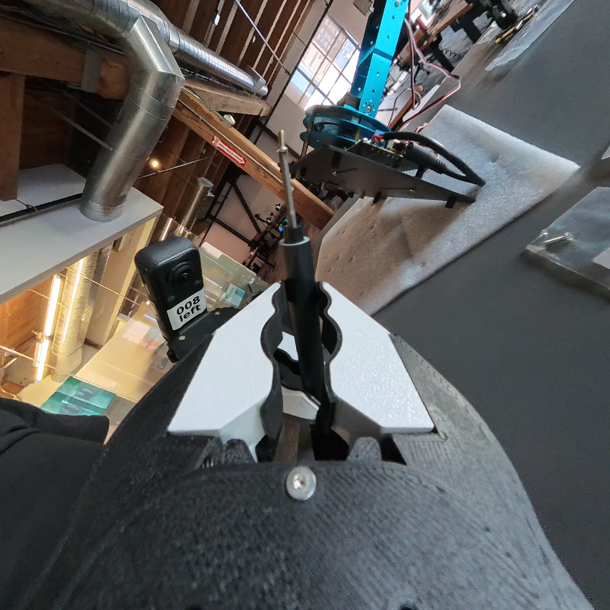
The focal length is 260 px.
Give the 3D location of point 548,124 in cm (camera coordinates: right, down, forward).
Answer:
(17.5, -13.0, 18.4)

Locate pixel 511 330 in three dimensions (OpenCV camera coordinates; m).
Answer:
(0.105, 0.013, 0.130)

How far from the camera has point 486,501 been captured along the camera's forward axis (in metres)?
0.051

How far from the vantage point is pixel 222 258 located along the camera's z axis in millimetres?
4041

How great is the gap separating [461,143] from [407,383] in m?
0.303

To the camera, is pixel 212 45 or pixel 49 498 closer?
pixel 49 498

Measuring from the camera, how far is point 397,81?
4819mm

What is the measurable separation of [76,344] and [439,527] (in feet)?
18.509

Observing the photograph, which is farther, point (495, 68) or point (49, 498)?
point (495, 68)

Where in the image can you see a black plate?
(389, 178)

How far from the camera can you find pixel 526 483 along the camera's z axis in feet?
0.315

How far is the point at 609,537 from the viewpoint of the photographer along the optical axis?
7.5 cm

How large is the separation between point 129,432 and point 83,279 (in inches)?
171.57

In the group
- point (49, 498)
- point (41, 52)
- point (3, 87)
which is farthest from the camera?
point (3, 87)

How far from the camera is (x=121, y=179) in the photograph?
266.4 cm

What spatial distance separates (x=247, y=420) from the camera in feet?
0.220

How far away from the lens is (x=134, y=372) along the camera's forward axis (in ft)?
7.195

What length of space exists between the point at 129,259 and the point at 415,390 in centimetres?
484.3
